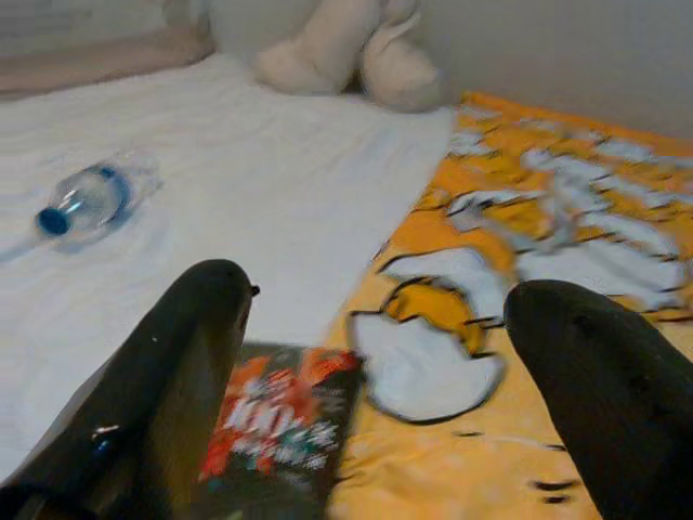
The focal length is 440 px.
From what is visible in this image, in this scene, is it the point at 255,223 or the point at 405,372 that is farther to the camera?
the point at 255,223

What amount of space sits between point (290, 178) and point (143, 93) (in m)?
0.49

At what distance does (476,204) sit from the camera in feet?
2.12

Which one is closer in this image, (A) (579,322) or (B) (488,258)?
(A) (579,322)

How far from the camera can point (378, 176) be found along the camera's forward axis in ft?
2.35

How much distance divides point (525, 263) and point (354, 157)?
1.196ft

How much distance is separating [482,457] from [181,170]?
1.825 feet

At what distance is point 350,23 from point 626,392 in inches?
43.75

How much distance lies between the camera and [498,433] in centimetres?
31.3

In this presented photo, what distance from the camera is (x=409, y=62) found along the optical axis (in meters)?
1.02

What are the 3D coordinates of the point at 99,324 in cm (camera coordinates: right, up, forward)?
(-21.1, -5.4, 38.5)

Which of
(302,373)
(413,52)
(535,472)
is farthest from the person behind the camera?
(413,52)

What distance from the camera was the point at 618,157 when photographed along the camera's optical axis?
907 millimetres

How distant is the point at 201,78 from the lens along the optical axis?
1091 millimetres

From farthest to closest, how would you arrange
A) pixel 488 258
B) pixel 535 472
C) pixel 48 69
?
pixel 48 69 → pixel 488 258 → pixel 535 472

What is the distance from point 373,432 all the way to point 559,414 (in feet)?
0.78

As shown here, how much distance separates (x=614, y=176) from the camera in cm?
81.9

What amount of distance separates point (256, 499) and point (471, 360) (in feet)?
0.69

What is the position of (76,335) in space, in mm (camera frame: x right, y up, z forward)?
(-223, -61, 373)

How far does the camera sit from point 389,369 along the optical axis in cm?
36.1

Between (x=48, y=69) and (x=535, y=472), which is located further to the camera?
(x=48, y=69)

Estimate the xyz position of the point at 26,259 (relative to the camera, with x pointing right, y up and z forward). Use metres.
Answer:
(-0.315, 0.003, 0.444)

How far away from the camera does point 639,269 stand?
1.808 ft
